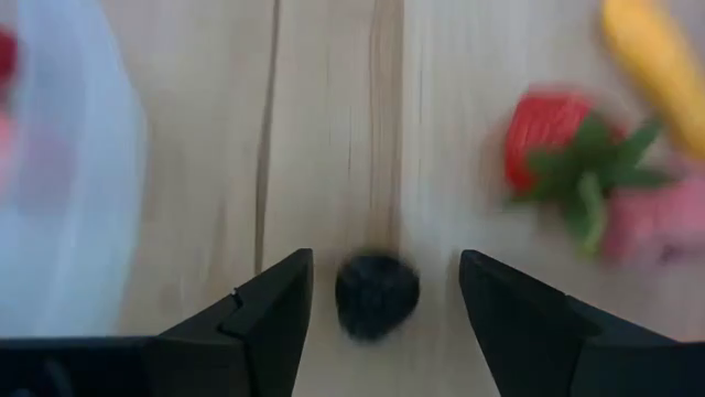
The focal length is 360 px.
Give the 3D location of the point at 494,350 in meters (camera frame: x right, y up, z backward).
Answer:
(0.034, -0.036, -0.086)

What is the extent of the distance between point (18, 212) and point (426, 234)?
128mm

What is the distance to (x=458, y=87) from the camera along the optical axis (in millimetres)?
117

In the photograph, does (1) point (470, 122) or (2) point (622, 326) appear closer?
(2) point (622, 326)

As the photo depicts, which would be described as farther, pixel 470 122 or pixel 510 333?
pixel 470 122

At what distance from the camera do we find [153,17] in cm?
12.3

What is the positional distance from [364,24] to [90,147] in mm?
99

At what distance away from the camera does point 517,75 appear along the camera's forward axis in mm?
117

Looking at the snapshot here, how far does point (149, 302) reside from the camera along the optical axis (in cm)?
10.9

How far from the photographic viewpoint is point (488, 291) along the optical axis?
0.286ft

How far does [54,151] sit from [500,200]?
143mm

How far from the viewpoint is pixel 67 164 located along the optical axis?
113 millimetres

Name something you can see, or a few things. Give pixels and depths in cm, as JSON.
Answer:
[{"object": "dark berry", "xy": [376, 294], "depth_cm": 9.1}]

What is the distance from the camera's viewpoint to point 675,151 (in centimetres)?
11.3

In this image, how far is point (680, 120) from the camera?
109mm

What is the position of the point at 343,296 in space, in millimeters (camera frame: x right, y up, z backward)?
(-3, -25, -95)

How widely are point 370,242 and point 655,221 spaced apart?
0.07m

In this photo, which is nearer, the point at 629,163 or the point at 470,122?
the point at 629,163
